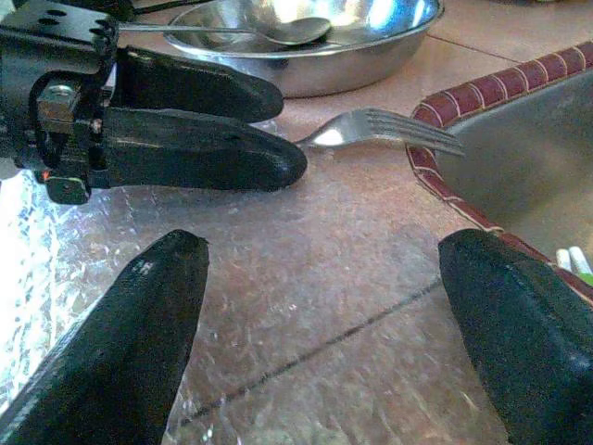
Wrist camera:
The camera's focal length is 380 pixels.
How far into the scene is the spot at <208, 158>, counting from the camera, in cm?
The camera is 12.6 cm from the spot at <208, 158>.
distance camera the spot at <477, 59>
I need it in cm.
Its depth is about 24.0 cm.
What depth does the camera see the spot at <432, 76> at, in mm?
Depth: 224 mm.
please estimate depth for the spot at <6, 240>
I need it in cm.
Approximately 13.4 cm.
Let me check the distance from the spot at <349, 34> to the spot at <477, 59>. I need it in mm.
~88 mm
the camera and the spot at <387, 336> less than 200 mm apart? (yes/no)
yes
